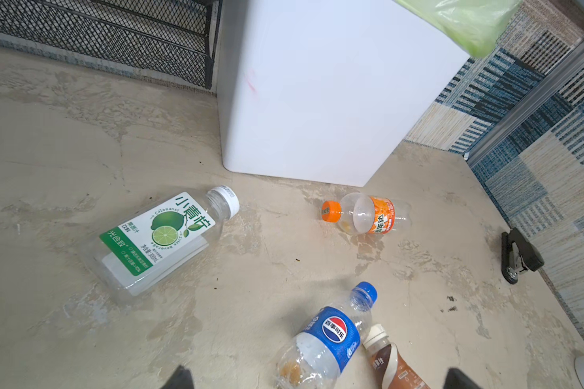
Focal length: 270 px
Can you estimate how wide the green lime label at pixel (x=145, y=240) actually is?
Probably around 0.057 metres.
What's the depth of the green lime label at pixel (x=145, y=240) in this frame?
Close to 0.260 metres.
